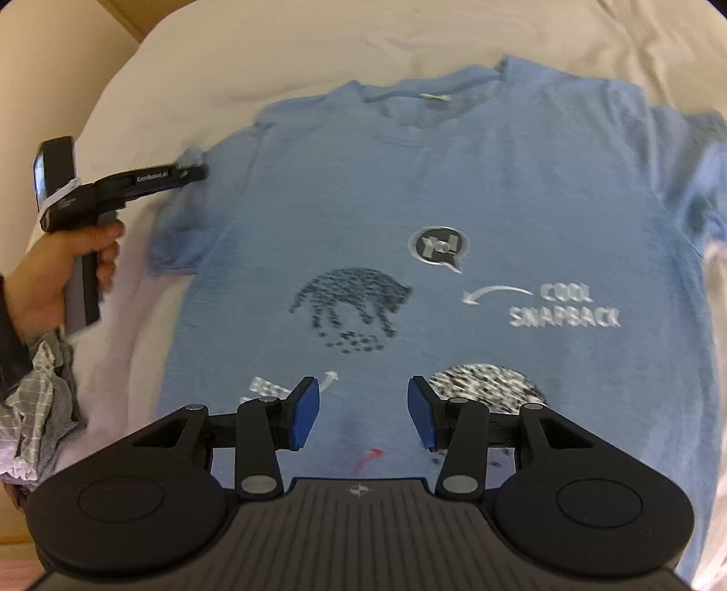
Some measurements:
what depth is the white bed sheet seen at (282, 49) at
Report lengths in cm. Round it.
35 cm
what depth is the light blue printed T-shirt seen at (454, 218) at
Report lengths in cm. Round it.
24 cm
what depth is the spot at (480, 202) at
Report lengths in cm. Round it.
23 cm
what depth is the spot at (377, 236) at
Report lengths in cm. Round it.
25 cm
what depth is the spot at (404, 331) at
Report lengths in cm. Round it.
22 cm
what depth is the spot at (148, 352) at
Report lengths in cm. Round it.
28 cm
